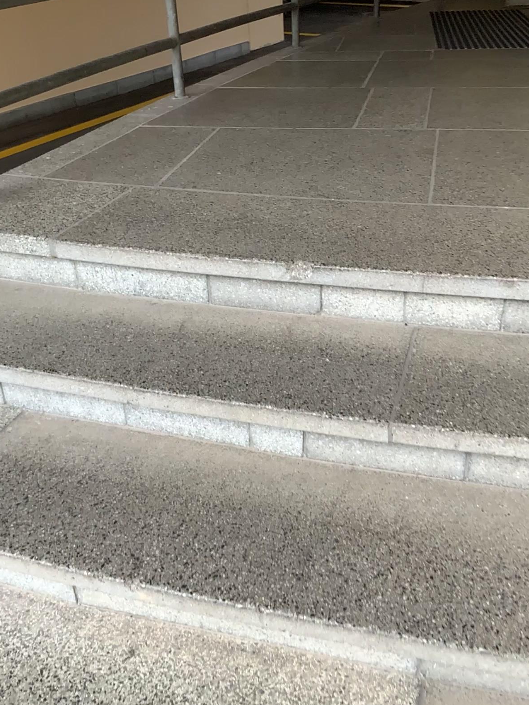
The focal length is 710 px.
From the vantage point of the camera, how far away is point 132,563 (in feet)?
3.96

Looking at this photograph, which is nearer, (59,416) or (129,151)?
(59,416)

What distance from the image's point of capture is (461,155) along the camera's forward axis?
2128mm

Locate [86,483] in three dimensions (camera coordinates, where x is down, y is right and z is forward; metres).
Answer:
(0.25, -0.34, 1.39)

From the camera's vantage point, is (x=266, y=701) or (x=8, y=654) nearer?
(x=266, y=701)

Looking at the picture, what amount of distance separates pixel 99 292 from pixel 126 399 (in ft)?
1.28

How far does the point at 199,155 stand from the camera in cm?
224

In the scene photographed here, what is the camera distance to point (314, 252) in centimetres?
157

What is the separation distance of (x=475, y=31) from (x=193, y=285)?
12.3 ft

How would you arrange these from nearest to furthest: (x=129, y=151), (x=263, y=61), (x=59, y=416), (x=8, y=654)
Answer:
(x=8, y=654)
(x=59, y=416)
(x=129, y=151)
(x=263, y=61)

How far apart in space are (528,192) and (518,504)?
2.97 feet

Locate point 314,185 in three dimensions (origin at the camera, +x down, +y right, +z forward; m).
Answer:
(-0.46, 0.14, 1.94)

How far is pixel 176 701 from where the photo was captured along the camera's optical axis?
1150mm

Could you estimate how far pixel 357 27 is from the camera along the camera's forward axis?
4.81 meters

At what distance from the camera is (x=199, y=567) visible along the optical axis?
3.91 feet

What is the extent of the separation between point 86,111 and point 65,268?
0.97m

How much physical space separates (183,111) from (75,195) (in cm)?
98

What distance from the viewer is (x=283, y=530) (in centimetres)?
125

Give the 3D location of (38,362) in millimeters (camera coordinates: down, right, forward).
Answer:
(22, -477, 1523)

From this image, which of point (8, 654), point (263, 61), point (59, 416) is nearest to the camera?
point (8, 654)

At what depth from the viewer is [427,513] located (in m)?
1.27

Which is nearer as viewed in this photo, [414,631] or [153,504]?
[414,631]

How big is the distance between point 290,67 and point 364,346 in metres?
2.50
